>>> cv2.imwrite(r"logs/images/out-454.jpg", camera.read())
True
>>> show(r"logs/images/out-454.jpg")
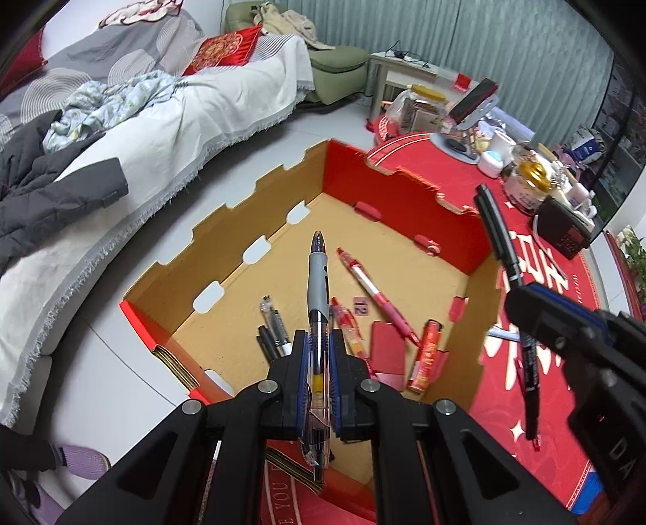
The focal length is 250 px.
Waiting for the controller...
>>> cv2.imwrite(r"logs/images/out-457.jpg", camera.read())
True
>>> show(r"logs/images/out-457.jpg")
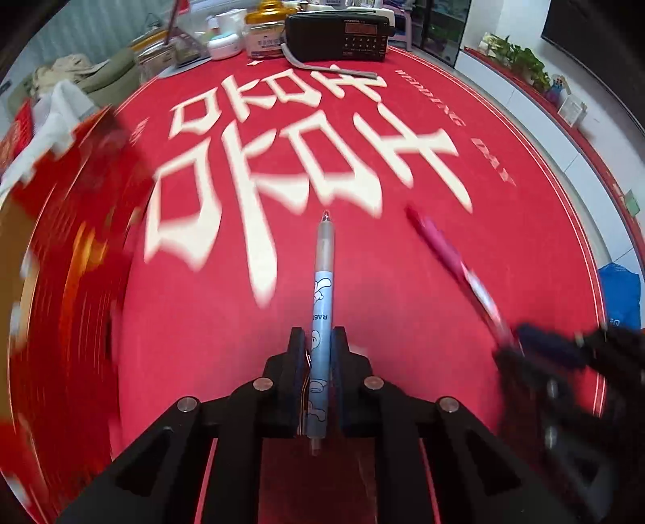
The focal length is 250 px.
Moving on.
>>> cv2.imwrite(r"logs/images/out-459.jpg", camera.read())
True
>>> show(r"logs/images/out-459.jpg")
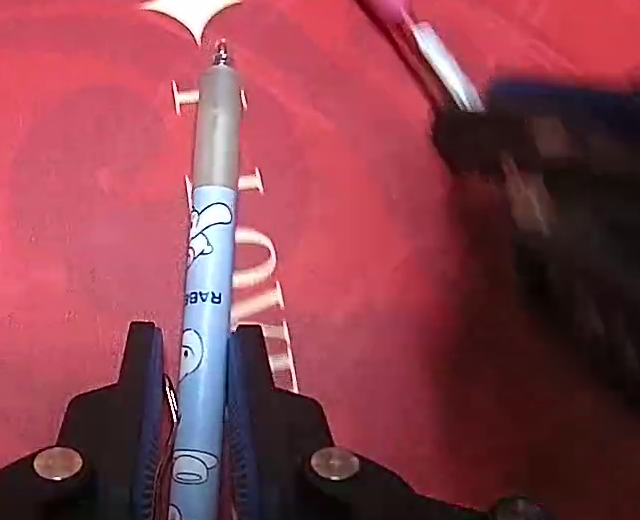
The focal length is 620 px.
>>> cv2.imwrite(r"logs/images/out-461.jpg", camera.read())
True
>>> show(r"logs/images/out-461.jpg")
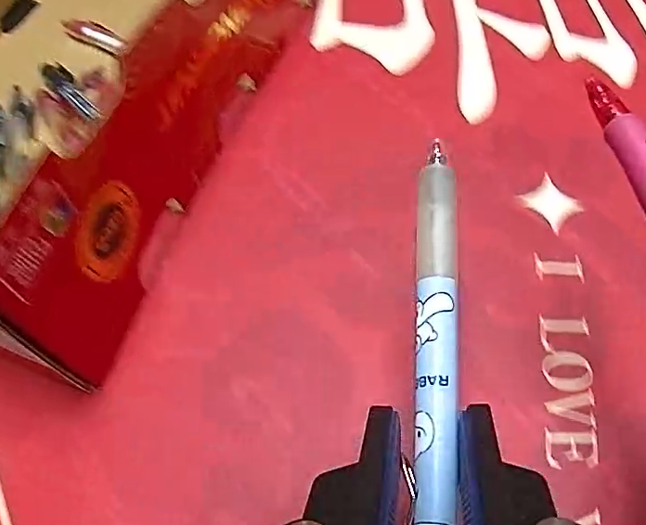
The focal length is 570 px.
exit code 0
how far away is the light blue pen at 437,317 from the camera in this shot Looks like 0.129m.
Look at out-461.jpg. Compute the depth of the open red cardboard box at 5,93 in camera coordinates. 0.316m.
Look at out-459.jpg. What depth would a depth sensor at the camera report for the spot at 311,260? 0.142m or so.
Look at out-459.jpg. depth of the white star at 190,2 Roughly 0.158m from the viewpoint.
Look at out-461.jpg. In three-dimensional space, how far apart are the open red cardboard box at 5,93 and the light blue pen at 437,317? It's about 0.324m.
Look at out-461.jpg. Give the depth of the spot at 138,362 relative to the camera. About 0.210m from the camera.
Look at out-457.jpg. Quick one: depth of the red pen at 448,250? It's 0.139m away.
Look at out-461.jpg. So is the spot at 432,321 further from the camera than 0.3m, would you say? no
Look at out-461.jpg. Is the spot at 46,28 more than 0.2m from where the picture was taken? yes
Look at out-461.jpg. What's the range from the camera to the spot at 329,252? It's roughly 0.225m from the lens.
